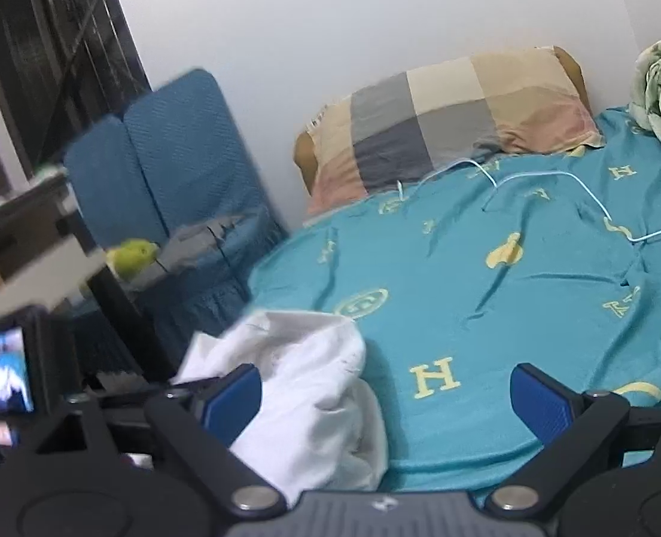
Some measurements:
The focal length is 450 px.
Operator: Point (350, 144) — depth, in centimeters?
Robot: 107.0
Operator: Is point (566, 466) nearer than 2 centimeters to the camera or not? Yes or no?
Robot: no
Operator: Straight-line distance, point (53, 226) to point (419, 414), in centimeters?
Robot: 81.5
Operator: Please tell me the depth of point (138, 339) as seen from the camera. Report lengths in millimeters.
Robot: 903
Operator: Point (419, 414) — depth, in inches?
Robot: 13.9
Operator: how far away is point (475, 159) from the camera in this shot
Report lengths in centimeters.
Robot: 90.5
